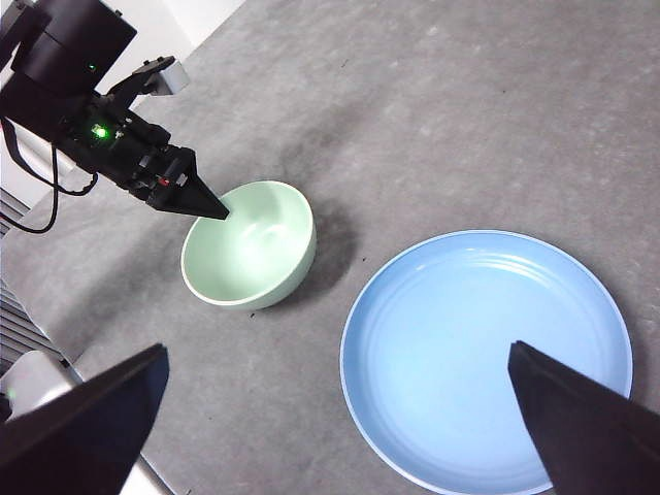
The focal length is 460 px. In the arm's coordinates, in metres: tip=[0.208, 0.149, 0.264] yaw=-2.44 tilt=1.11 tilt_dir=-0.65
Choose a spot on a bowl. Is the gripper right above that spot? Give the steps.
Bowl: at (250, 246)
Going straight down, the gripper lands: below the picture
Offset right in the picture ≈ -0.190 m
Offset up in the picture ≈ 0.256 m
Picture right, in the arm's axes = (cos(yaw), sin(yaw)) = (cos(-2.44), sin(-2.44)) = (-0.764, -0.645)
Picture up, in the arm's axes = (-sin(yaw), cos(yaw)) = (0.645, -0.764)
Move = offset right · picture right + offset up · picture up = -0.190 · (-0.764, -0.645) + 0.256 · (0.645, -0.764) = (0.310, -0.073) m
Target = tip + move = (0.208, 0.149) + (0.310, -0.073) = (0.518, 0.076) m
Length of the move = √(0.310² + (-0.073)²) = 0.318 m
Lined up (within 0.02 m)? 0.318 ≥ 0.02, so no
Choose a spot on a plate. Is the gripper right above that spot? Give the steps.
Plate: at (485, 361)
Going straight down, the gripper lands: below the picture
Offset right in the picture ≈ 0.020 m
Offset up in the picture ≈ 0.101 m
Picture right, in the arm's axes = (cos(yaw), sin(yaw)) = (cos(-2.44), sin(-2.44)) = (-0.764, -0.645)
Picture up, in the arm's axes = (-sin(yaw), cos(yaw)) = (0.645, -0.764)
Move = offset right · picture right + offset up · picture up = 0.020 · (-0.764, -0.645) + 0.101 · (0.645, -0.764) = (0.050, -0.090) m
Target = tip + move = (0.208, 0.149) + (0.050, -0.090) = (0.258, 0.059) m
Length of the move = √(0.050² + (-0.090)²) = 0.103 m
Lined up (within 0.02 m)? 0.103 ≥ 0.02, so no
